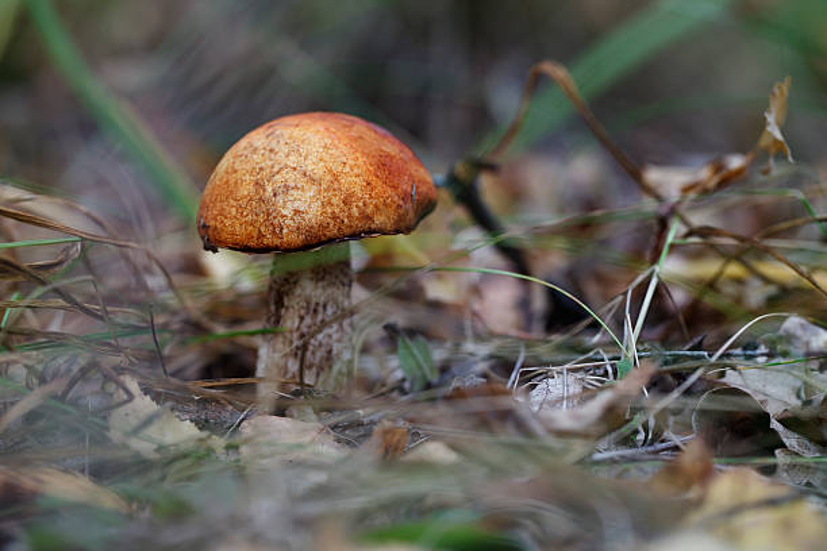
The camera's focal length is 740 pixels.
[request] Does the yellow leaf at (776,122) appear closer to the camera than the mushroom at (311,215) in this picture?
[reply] Nope
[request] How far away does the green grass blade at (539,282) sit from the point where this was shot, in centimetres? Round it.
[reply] The green grass blade at (539,282) sits about 24 cm away.
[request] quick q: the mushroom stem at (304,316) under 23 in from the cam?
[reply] Yep
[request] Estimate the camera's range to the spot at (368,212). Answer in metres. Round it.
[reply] Estimated at 0.23 m.
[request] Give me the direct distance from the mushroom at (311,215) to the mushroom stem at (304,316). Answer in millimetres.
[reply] Around 59 mm, point to point.
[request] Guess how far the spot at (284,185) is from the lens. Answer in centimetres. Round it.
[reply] That's 22 cm.
